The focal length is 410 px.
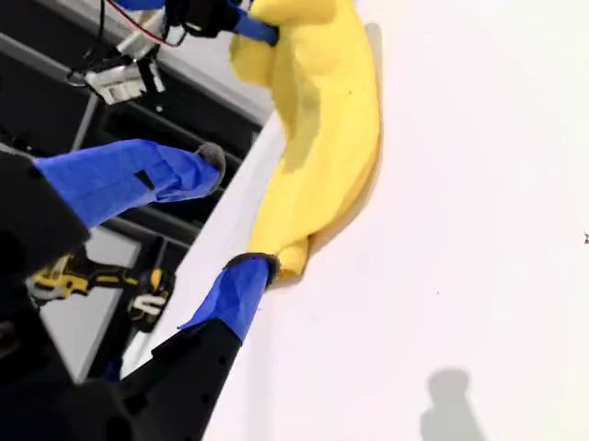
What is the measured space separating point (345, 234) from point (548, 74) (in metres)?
0.144

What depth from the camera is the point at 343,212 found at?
0.970 ft

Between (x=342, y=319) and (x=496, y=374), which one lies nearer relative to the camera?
(x=496, y=374)

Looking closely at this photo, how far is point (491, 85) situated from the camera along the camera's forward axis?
0.707ft

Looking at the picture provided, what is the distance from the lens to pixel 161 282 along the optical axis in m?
0.797

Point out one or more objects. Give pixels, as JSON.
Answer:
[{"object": "towel", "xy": [322, 139]}]

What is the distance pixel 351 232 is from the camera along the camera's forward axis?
0.901 feet

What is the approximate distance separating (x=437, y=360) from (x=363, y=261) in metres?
0.088

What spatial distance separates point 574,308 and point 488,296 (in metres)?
0.033

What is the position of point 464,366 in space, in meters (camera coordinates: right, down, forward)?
(0.061, 0.054, 0.153)

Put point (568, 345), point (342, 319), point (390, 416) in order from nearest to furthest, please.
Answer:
point (568, 345), point (390, 416), point (342, 319)

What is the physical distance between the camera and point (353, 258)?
257 mm

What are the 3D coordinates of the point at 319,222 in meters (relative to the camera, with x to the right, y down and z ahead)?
(0.016, 0.002, 0.301)

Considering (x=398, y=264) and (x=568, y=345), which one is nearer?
(x=568, y=345)

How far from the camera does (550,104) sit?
0.175 meters

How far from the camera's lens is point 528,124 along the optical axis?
18.1 centimetres

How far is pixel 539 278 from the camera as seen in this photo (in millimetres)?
143

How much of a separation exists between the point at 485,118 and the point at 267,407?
21.3 cm
